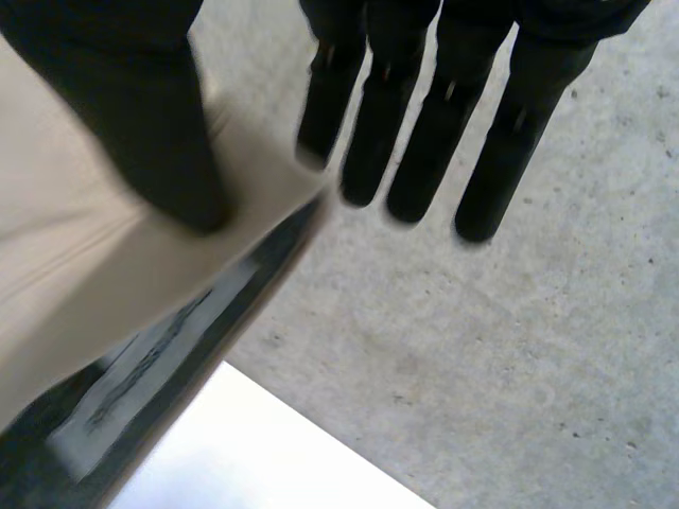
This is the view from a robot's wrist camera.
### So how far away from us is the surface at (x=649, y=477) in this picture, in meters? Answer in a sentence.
The distance from the camera to the surface at (x=649, y=477) is 0.576 m.

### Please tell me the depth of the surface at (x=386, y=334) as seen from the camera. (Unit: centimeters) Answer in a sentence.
The range from the camera to the surface at (x=386, y=334) is 61.0 cm.

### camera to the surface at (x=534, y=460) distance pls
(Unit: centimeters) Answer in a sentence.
The surface at (x=534, y=460) sits 60.0 cm from the camera.

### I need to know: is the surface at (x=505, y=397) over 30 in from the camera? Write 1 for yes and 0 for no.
0

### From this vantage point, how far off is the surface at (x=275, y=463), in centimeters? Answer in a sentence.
The surface at (x=275, y=463) is at a depth of 49.2 cm.

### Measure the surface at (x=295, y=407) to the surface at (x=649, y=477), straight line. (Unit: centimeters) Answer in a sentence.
Taking depth into account, the surface at (x=295, y=407) and the surface at (x=649, y=477) are 50.7 cm apart.

